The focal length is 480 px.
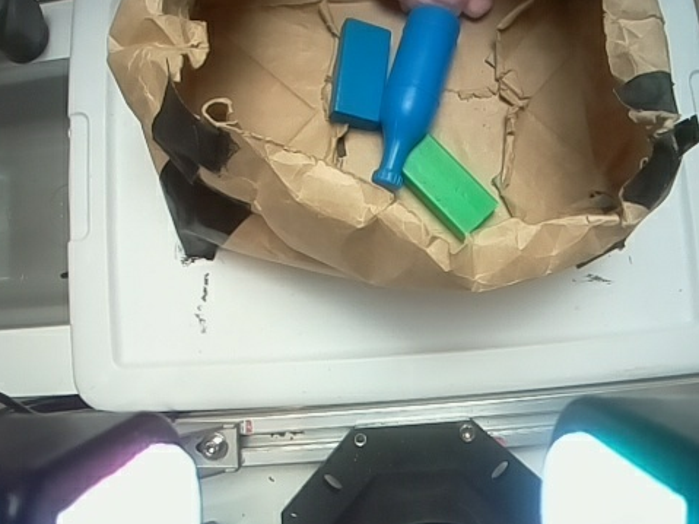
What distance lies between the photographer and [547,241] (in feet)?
0.64

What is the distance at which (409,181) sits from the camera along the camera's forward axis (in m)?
0.29

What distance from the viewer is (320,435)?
295 millimetres

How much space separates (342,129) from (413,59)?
0.06m

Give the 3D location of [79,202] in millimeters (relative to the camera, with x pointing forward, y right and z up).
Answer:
(308, -175, 39)

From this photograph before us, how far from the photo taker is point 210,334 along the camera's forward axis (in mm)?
299

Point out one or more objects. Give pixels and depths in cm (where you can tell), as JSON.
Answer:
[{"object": "bottle", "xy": [415, 83], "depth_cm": 28.1}, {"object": "bag", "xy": [277, 200]}, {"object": "white plastic lid", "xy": [393, 330], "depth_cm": 29.7}]

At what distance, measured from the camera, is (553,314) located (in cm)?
29.6

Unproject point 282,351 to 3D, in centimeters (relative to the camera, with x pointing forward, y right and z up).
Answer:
(29.7, -4.1, -5.5)

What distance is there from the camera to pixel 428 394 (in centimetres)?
29.3

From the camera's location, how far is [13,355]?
1.021 feet

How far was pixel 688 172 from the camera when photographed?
0.30 m

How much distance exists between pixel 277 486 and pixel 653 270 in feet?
0.90

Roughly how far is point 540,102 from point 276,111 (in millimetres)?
165

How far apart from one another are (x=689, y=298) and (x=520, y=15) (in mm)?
213
